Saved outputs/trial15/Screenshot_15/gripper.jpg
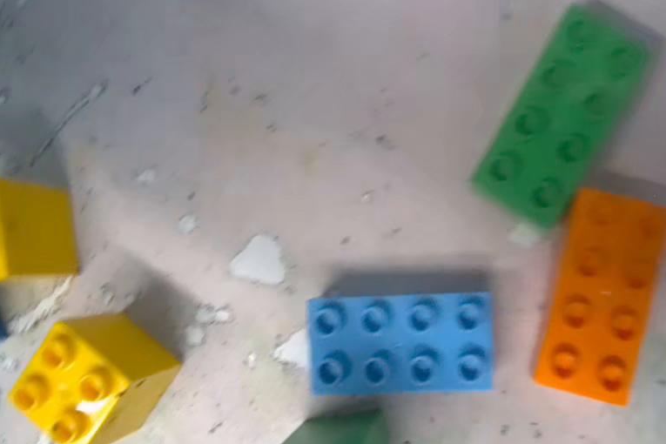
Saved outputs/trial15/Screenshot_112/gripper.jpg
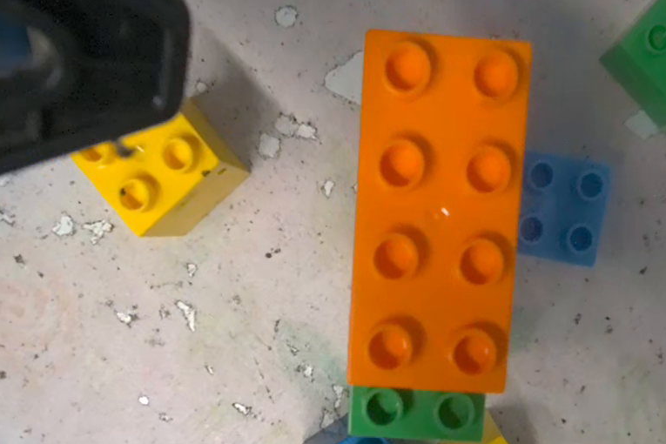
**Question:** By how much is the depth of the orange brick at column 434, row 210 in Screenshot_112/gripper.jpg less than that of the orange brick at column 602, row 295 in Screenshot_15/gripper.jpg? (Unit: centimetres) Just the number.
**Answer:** 8

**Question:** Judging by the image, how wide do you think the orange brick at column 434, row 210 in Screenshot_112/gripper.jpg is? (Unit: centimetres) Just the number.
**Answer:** 3

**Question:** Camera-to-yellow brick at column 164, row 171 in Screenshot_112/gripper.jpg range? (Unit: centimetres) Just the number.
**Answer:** 16

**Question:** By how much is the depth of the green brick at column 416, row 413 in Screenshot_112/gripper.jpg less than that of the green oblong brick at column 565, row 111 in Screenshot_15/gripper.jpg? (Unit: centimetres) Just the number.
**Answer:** 6

